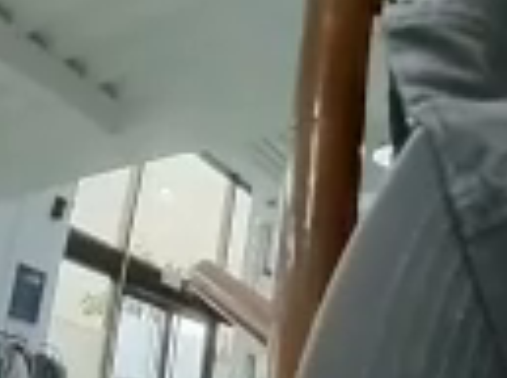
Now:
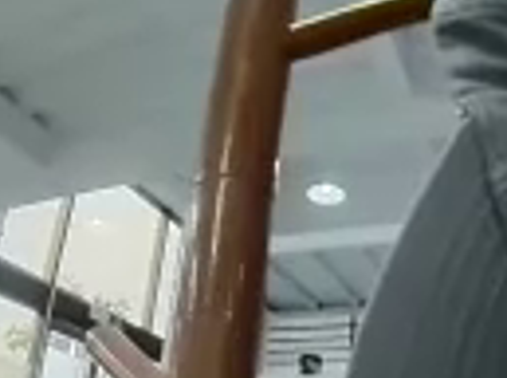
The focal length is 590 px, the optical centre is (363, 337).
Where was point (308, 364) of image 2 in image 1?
hidden
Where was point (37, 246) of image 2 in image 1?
[108, 214]
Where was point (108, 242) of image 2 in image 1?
[177, 209]
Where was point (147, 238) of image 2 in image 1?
[215, 204]
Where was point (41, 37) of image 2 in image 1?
[106, 10]
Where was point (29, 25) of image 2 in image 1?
out of view
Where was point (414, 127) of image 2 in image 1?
hidden
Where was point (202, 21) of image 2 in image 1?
out of view
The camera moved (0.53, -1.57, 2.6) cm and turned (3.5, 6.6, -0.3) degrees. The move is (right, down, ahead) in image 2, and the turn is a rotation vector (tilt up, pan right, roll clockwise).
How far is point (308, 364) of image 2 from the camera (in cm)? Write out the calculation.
Match in image 1: hidden, so can't triangulate
Estimated depth ≈ 201.5 cm
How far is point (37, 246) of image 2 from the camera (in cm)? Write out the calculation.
Match in image 1: (108, 214)
Lens distortion: too large to triangulate
Estimated depth ≈ 448.9 cm
